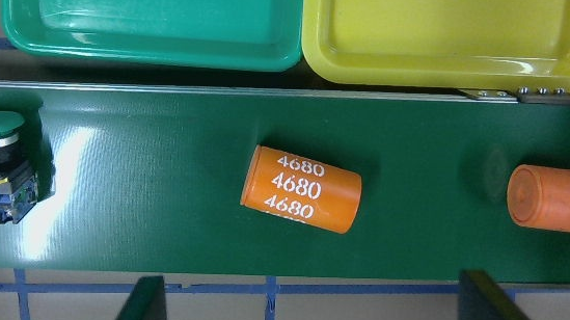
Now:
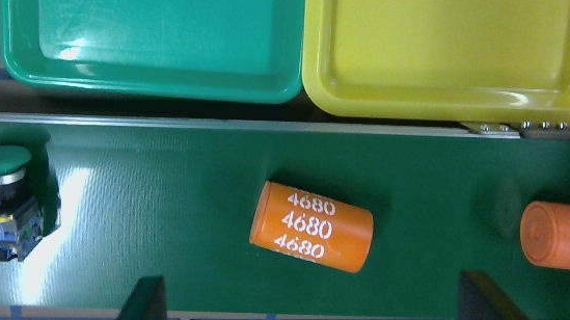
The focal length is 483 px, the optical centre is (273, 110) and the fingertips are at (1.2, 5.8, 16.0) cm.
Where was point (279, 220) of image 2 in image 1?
[269, 181]
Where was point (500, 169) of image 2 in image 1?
[489, 134]
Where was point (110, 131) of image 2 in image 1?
[101, 96]
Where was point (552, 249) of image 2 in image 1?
[537, 210]
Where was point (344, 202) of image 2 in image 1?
[333, 164]
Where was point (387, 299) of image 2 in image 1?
[377, 260]
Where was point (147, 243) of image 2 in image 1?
[140, 207]
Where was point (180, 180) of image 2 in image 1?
[172, 144]
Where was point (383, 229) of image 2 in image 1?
[372, 190]
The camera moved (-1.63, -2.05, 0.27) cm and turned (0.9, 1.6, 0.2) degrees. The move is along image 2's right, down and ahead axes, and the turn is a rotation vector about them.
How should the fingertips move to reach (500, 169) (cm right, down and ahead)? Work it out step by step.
Same point in image 1: (489, 134)
Lens distortion: small
Corrected for the turn = (489, 134) rotated by (-0.9, -1.6, -0.2) degrees = (473, 141)
Shift in y = 141 - 169 = -28 px
Pixels from centre = 141 - 110 = 31 px
Depth = (focal length * move down - pixels from centre * move ahead) / shift = (483 * (-2.05) - 31 * 0.27) / (-28) = (-990.15 - 8.37) / (-28) = -998.52 / (-28) = 35.7 cm
Right of the camera = (x - centre x) * depth / focal length = (500 - 273) * 35.7 / 483 = 16.8 cm
Down from the camera = (y - centre y) * depth / focal length = (169 - 110) * 35.7 / 483 = 4.4 cm
Offset = (right, down, depth) - fingertips = (16.8, 4.4, 35.7) - (1.2, 5.8, 16.0) = (15.6, -1.4, 19.7) cm
Between the fingers? no
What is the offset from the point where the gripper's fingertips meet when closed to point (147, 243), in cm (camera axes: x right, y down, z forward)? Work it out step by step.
Same point in image 1: (140, 207)
Lens distortion: small
Corrected for the turn = (140, 207) rotated by (-0.9, -1.6, -0.2) degrees = (125, 216)
Shift in y = 216 - 243 = -27 px
Pixels from centre = 216 - 110 = 106 px
Depth = (focal length * move down - pixels from centre * move ahead) / shift = (483 * (-2.05) - 106 * 0.27) / (-27) = (-990.15 - 28.62) / (-27) = -1018.77 / (-27) = 37.7 cm
Right of the camera = (x - centre x) * depth / focal length = (147 - 273) * 37.7 / 483 = -9.8 cm
Down from the camera = (y - centre y) * depth / focal length = (243 - 110) * 37.7 / 483 = 10.4 cm
Offset = (right, down, depth) - fingertips = (-9.8, 10.4, 37.7) - (1.2, 5.8, 16.0) = (-11.0, 4.6, 21.7) cm
Between the fingers? no
